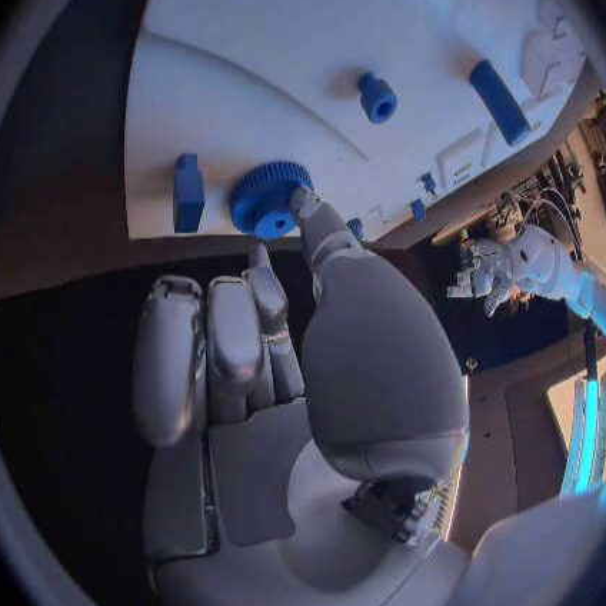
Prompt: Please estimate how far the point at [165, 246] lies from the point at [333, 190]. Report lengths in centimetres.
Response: 14.5 cm

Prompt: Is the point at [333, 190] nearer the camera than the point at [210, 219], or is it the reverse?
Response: The point at [210, 219]

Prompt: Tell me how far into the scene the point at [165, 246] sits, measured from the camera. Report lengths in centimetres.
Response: 12.7 cm

